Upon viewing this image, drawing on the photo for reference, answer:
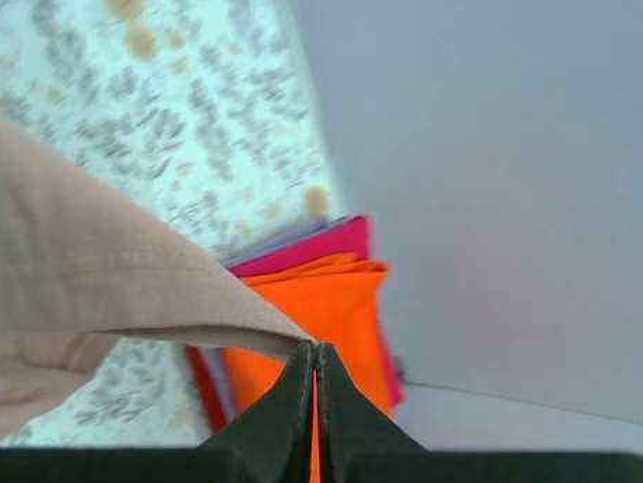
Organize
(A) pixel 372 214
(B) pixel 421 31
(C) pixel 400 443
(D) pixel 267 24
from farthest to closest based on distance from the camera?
(A) pixel 372 214 → (D) pixel 267 24 → (B) pixel 421 31 → (C) pixel 400 443

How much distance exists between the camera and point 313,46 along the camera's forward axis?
68.2 cm

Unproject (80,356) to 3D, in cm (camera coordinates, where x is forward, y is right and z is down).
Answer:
(46.5, -20.8, 9.9)

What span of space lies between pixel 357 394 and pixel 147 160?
0.466m

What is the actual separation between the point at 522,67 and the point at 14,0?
0.440m

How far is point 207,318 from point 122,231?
4.4cm

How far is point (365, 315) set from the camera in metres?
0.574

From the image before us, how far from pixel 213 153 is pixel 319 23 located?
0.713 feet

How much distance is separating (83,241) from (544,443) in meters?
0.544

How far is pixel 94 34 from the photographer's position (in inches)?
19.52

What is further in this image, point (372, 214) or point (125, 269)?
point (372, 214)

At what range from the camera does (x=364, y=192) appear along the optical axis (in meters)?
0.709

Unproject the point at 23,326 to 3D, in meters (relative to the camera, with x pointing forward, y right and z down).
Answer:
(0.195, -0.108, 0.031)

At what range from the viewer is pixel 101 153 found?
494mm

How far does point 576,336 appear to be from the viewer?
57.2 cm

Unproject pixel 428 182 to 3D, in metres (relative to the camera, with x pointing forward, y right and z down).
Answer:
(0.636, 0.122, -0.066)

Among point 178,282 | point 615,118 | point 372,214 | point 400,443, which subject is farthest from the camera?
point 372,214

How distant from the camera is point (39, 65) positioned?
0.463m

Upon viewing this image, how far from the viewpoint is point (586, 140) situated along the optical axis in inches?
19.79

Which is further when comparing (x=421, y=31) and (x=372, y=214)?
(x=372, y=214)

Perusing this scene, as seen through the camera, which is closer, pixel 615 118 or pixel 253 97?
pixel 615 118

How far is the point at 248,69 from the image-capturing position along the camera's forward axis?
0.609 m

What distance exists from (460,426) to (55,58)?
22.43 inches
